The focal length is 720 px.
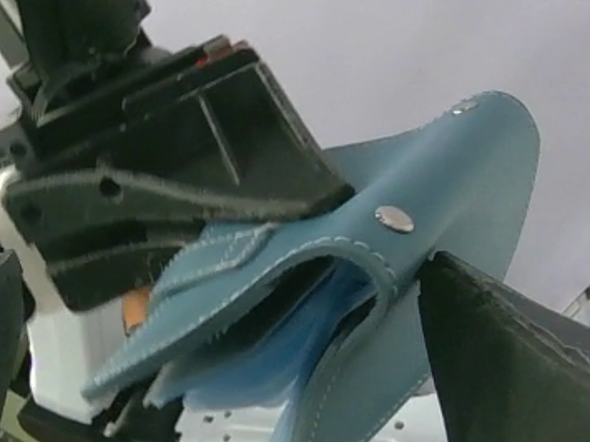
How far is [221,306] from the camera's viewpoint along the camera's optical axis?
0.518 feet

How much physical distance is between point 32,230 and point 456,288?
0.16 meters

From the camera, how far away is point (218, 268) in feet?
0.57

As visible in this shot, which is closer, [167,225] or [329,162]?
[329,162]

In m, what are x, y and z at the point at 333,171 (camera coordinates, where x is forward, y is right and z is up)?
(0.188, 0.009, 0.013)

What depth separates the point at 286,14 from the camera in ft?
2.11

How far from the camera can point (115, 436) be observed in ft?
1.61

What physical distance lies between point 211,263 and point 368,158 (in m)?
0.05

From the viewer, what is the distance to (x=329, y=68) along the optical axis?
2.173 ft

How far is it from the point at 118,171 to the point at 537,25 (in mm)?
487

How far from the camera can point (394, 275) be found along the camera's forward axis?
149mm

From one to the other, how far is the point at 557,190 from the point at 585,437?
63.1 centimetres

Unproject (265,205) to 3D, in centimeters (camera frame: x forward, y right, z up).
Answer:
(19.0, -0.8, 0.4)

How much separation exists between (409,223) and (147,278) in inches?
4.50

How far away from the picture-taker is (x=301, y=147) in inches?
8.20

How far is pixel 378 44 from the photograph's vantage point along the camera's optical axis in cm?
64.3

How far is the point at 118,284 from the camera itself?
244 mm

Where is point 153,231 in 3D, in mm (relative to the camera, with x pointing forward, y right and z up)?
(229, -46, -3)

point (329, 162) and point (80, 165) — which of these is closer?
point (329, 162)

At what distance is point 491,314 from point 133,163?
0.464 ft
